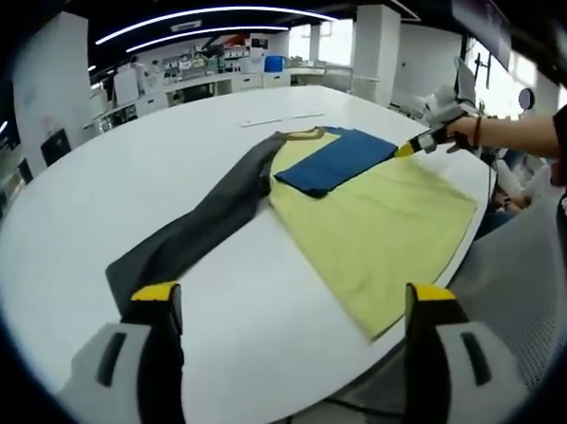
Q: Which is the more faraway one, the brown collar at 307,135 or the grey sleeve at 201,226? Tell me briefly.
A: The brown collar, I'd say.
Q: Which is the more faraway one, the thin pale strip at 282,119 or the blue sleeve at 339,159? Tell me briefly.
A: The thin pale strip, I'd say.
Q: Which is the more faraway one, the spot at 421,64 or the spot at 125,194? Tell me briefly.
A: The spot at 421,64, I'd say.
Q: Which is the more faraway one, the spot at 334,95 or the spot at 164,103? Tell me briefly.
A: The spot at 164,103, I'd say.
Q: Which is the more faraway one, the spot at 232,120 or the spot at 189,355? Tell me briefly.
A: The spot at 232,120, I'd say.
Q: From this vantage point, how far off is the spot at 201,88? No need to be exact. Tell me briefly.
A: Depth: 105 inches.
